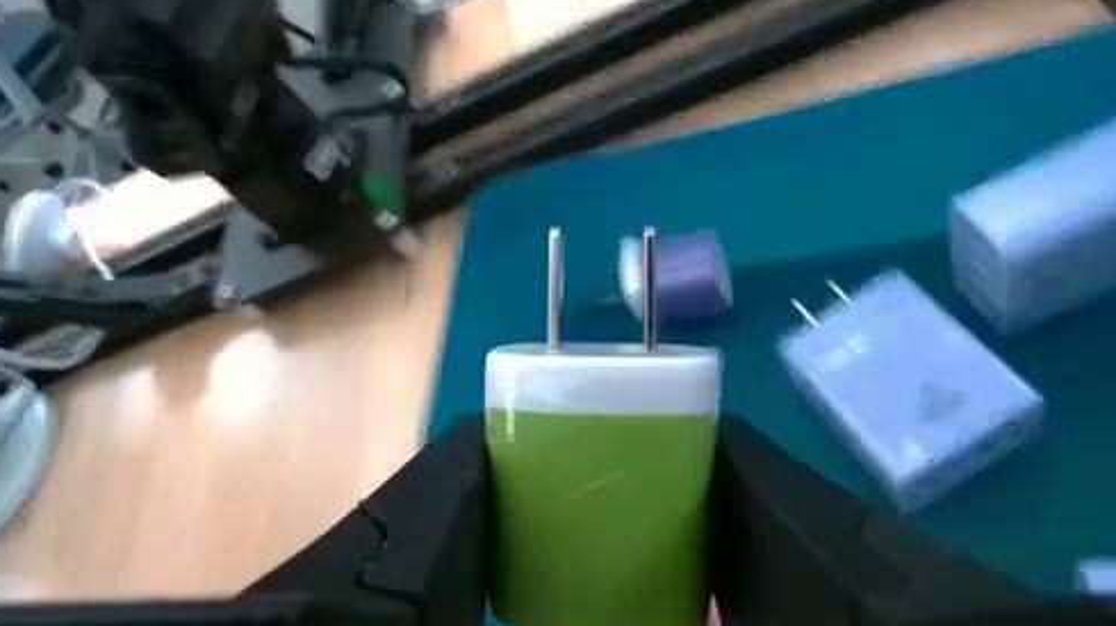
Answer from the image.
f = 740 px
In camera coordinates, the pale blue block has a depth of 19.5 cm.
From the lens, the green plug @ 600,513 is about 8.6 cm away.
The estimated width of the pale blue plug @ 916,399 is 6.0 cm.
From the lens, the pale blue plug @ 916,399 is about 20.5 cm away.
